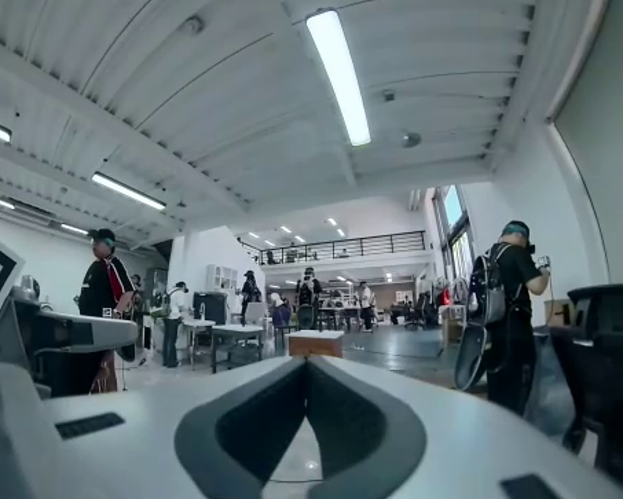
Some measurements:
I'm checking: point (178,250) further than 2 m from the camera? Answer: Yes.
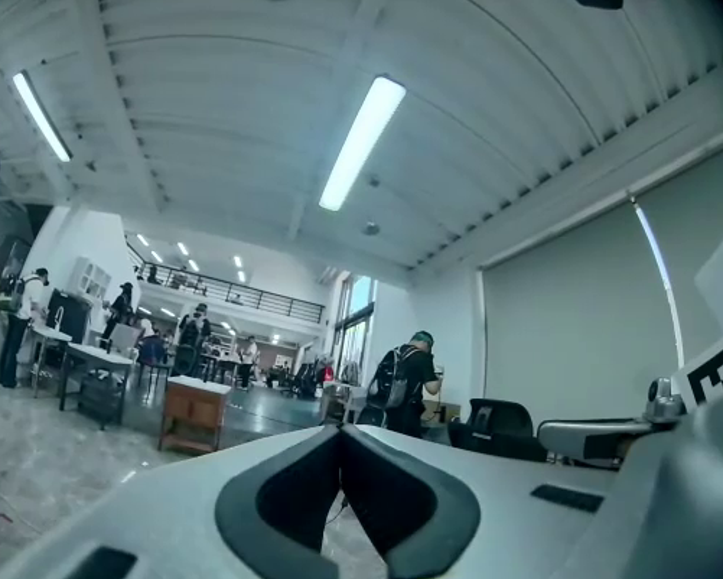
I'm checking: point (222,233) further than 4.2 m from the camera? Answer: No.
